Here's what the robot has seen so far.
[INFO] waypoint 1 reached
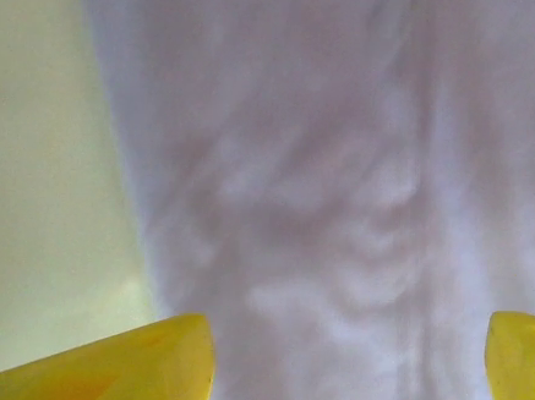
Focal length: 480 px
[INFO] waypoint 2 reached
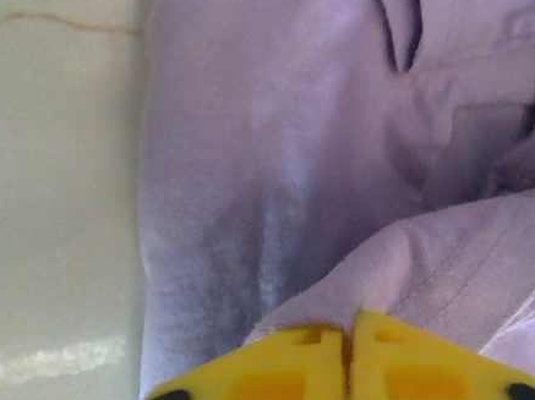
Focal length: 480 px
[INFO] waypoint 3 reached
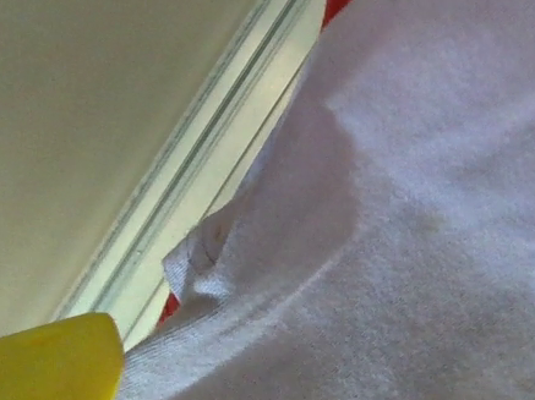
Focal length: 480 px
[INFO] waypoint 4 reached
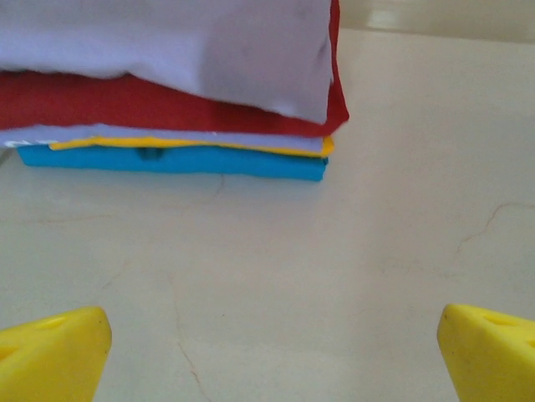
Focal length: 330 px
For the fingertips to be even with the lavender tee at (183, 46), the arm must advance 12.3 cm.
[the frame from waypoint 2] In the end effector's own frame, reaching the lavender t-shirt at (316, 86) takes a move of 0.9 cm left, 3.0 cm up and 6.6 cm forward.
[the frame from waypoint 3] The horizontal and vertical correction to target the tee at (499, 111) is 3.4 cm right and 3.5 cm up.
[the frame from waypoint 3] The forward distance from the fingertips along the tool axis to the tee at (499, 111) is 3.2 cm.
